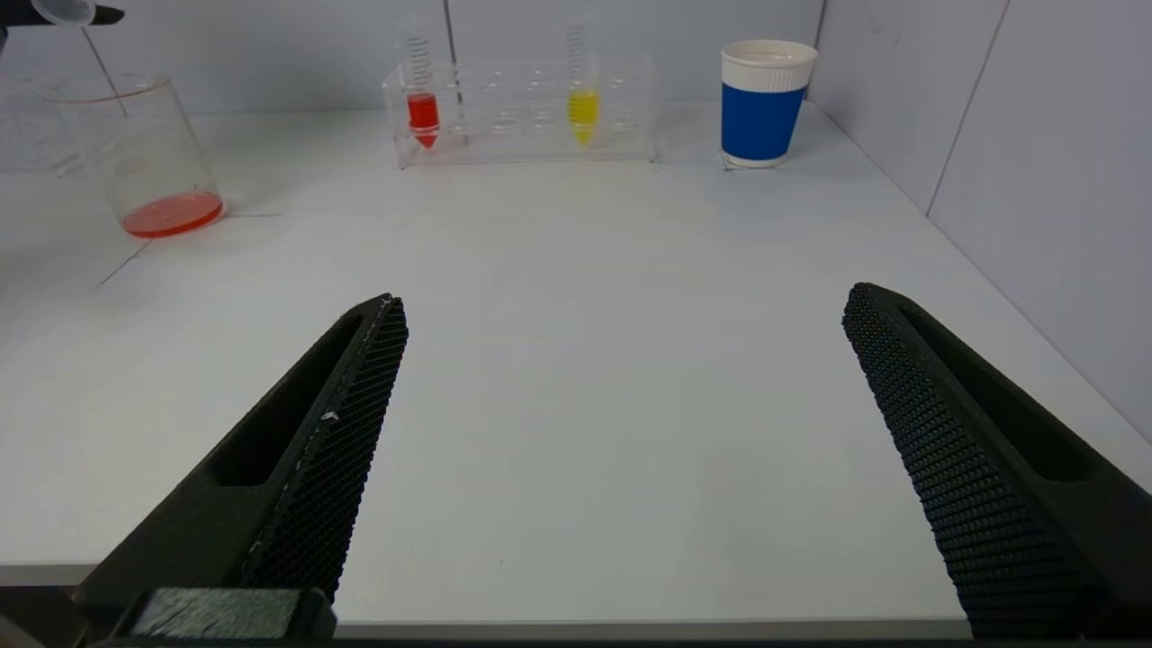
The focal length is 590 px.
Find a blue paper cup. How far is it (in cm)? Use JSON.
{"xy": [766, 70], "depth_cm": 45.9}
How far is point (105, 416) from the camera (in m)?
0.303
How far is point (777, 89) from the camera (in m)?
0.468
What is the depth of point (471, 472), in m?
0.269
